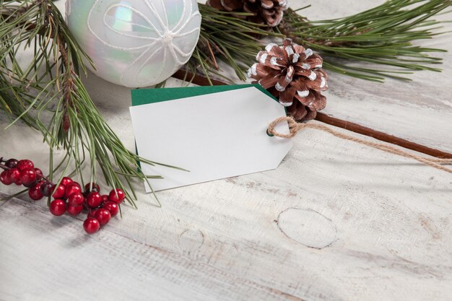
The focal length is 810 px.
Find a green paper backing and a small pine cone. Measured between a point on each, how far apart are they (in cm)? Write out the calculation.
Green paper backing: pixel (183, 92), depth ~ 47.8 cm
Small pine cone: pixel (292, 78), depth ~ 50.5 cm
Offset in the image plane ~ 6.7 cm
Depth offset = 50.5 - 47.8 = 2.7 cm
Straight-line distance = sqrt(offset in the image plane**2 + depth offset**2) = sqrt(6.7**2 + 2.7**2) = 7.2 cm
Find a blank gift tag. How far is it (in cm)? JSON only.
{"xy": [206, 133], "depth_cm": 48.5}
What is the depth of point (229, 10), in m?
0.566
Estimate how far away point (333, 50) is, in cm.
57.5
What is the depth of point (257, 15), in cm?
57.9
